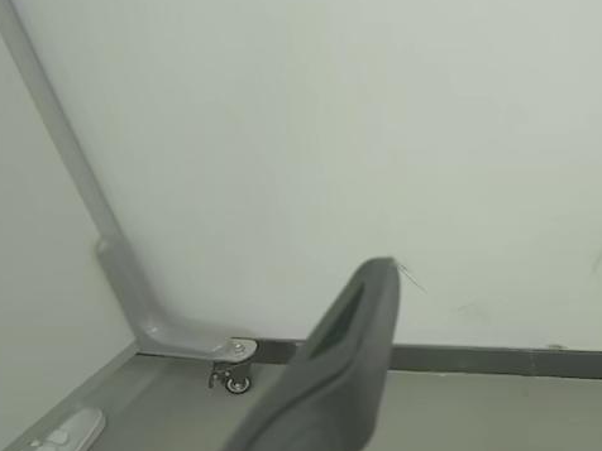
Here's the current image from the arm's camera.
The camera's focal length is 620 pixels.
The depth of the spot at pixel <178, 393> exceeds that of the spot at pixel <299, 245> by 15.8 cm.
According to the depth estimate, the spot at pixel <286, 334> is 97.8 cm from the camera.
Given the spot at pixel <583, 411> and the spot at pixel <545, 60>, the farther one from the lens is the spot at pixel <583, 411>.
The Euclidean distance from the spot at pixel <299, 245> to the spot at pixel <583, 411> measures 42.9 cm.
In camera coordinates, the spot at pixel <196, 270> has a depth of 99.7 cm.
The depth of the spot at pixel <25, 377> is 92.0 cm.
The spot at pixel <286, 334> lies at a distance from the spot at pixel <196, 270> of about 15.8 cm.
